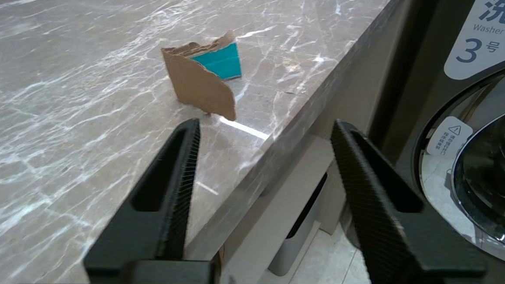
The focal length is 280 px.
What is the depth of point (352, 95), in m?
0.601
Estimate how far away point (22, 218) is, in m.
0.156
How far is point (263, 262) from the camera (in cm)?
56.3
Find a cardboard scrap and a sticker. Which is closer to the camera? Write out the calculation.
Cardboard scrap: at (202, 91), depth ≈ 18.7 cm
Sticker: at (452, 133), depth ≈ 53.8 cm
Comparison: 18.7 < 53.8
Closer: cardboard scrap
